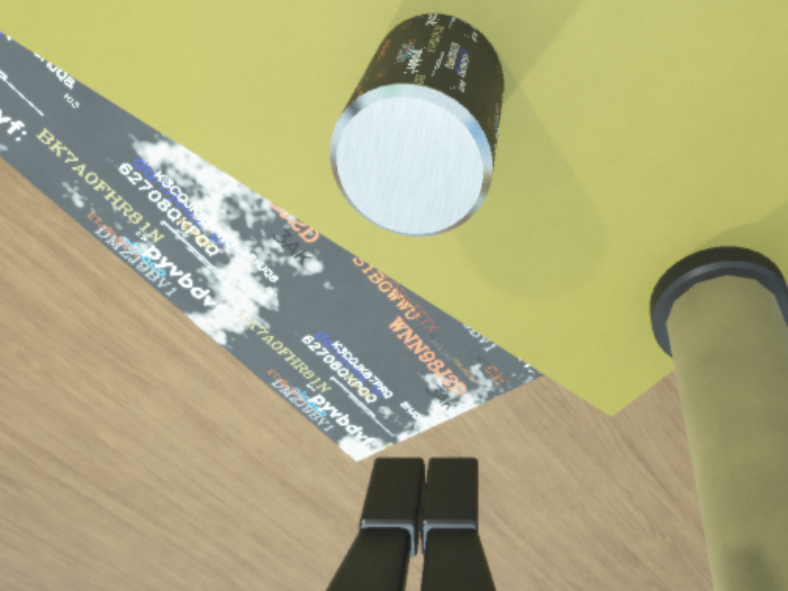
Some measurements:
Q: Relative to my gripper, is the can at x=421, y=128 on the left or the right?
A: left
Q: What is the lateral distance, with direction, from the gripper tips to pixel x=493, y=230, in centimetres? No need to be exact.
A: 2 to the right
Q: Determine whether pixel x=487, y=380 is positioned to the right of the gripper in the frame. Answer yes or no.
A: Yes
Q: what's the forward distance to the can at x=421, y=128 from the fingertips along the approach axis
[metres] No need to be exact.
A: 0.21
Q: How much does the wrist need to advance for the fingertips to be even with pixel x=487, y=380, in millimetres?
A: 381
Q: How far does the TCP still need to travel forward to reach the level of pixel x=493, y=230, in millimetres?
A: 343
